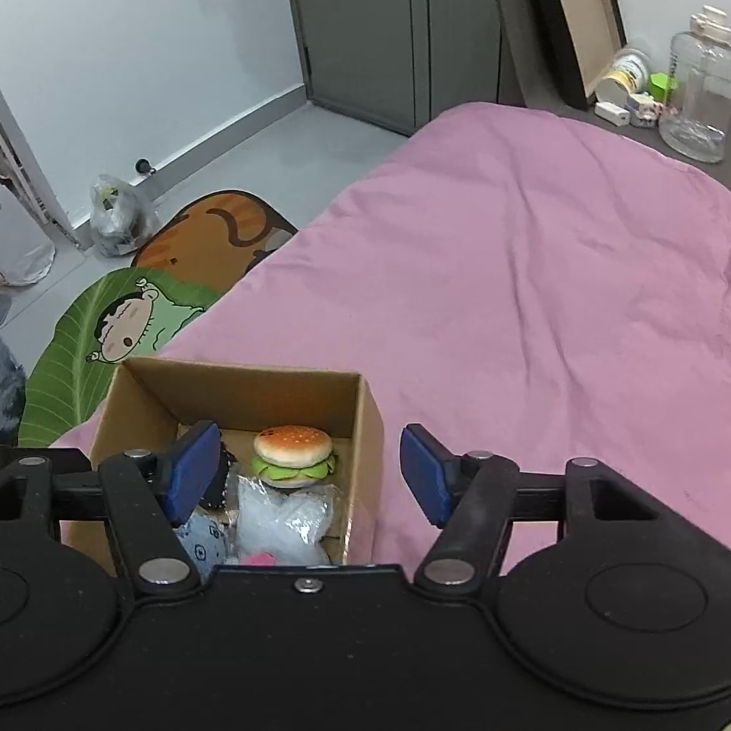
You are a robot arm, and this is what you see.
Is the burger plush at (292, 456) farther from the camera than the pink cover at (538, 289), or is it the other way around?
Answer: pink cover
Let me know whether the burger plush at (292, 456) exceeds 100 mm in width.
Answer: no
